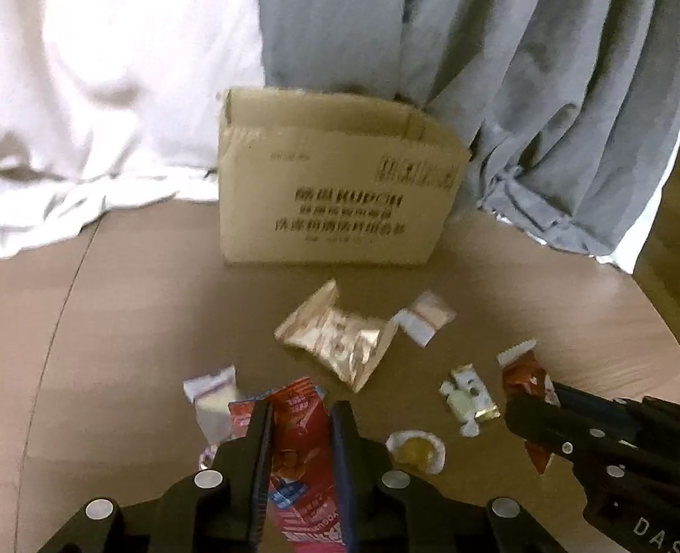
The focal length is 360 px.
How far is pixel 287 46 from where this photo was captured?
37.4 centimetres

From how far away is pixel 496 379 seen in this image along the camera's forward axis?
12.29 inches

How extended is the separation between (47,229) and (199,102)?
254 mm

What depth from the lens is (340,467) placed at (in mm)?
89

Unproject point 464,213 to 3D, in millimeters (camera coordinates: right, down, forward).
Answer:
(182, -94, 503)

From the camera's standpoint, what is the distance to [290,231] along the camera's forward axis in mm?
344

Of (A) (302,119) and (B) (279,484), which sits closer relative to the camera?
(B) (279,484)

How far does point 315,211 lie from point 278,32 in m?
0.245

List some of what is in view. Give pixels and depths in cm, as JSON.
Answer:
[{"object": "gold pouch", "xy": [335, 338], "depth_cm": 27.9}, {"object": "round jelly cup", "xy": [417, 450], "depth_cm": 23.9}, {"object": "round wooden table", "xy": [12, 361], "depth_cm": 21.8}, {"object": "open cardboard box", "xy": [335, 196], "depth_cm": 32.6}]

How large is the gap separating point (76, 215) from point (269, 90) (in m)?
0.288

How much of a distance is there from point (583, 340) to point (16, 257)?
72.4 centimetres

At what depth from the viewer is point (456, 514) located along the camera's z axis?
67mm

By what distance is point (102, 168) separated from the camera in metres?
0.406

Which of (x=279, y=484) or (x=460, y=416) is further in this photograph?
(x=460, y=416)

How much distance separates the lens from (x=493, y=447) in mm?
257

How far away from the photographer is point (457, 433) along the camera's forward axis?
262mm

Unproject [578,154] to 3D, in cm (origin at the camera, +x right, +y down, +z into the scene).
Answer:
(37.4, -20.0, 45.3)

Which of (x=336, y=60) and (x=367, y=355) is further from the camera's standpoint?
(x=336, y=60)
